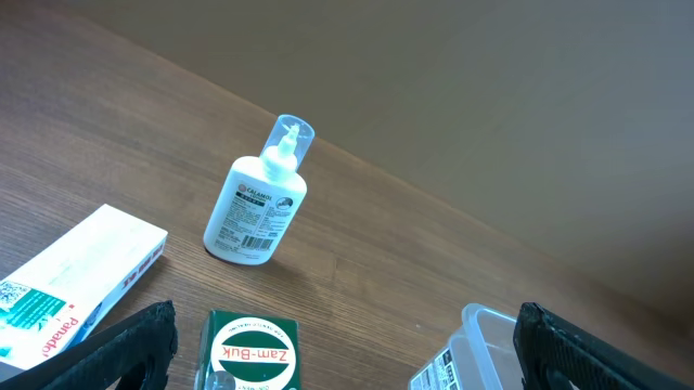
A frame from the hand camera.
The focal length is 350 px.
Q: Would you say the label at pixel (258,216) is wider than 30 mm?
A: Yes.
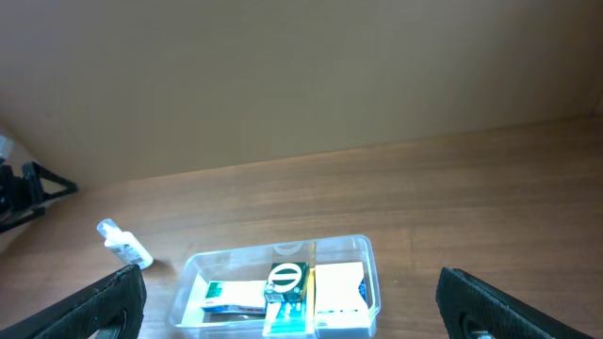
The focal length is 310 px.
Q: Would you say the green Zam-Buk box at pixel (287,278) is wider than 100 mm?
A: No.
